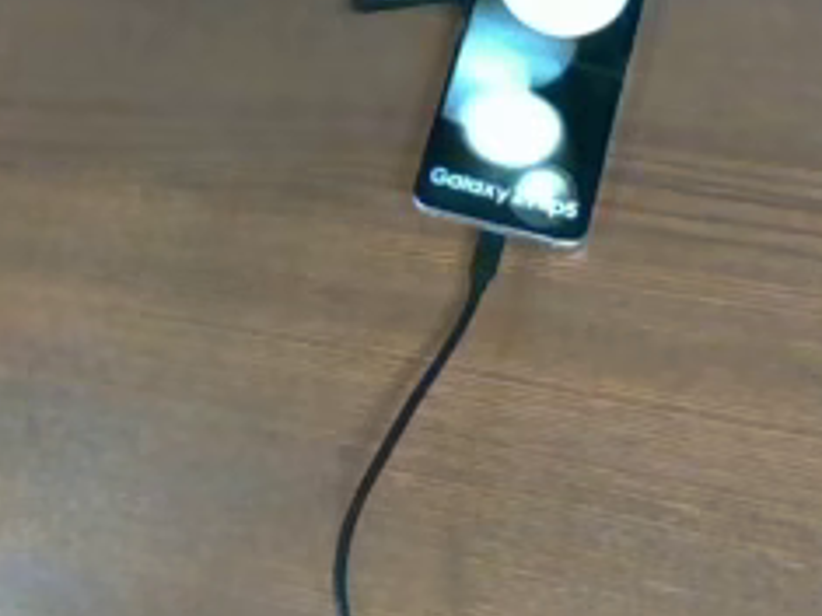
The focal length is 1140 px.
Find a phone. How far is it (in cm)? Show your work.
Pixel: (540, 61)
Endpoints: (460, 44), (624, 84)
Apparent size = sqrt((624 - 460)^2 + (84 - 44)^2) = 169 px
Real size ≈ 7.4 cm
Depth = focal length * real size / apparent size = 1140 * 7.4 / 169 = 49.9 cm
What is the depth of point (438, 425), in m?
0.437
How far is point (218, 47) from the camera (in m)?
0.536
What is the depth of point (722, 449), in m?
0.406
